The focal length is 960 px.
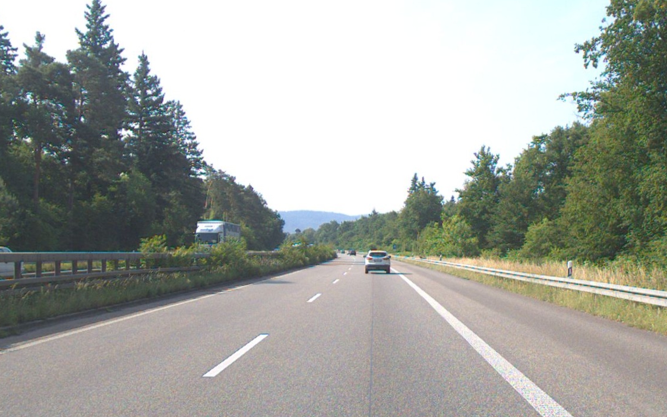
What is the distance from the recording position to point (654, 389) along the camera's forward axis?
33.9 feet

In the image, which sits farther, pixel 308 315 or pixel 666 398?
pixel 308 315

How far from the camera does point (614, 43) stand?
6070cm

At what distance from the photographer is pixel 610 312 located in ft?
74.3

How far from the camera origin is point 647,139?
61.7 m

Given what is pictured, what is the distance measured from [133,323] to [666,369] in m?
11.3

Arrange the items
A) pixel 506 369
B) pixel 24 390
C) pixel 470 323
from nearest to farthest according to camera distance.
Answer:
pixel 24 390, pixel 506 369, pixel 470 323

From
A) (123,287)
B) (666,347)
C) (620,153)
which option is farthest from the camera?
(620,153)

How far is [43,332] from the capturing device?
17.6 meters

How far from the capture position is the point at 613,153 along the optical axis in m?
64.7

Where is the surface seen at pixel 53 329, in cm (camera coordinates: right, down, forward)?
(-530, 219, 1853)

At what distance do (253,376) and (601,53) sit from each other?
55755 mm

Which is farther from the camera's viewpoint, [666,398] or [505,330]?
[505,330]

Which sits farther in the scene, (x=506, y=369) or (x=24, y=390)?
(x=506, y=369)

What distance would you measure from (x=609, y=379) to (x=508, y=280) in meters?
31.9

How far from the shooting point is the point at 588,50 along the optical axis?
63.0 m

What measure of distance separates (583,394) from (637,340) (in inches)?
268

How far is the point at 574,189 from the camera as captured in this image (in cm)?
6927

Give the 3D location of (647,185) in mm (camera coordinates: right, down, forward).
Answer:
(20539, -1451, 61604)

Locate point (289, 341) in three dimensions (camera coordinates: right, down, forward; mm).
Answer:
(-720, 2109, 15896)

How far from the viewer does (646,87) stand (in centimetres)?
6063

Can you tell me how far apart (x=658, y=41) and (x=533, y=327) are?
4926 cm

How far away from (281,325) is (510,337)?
5.08 meters
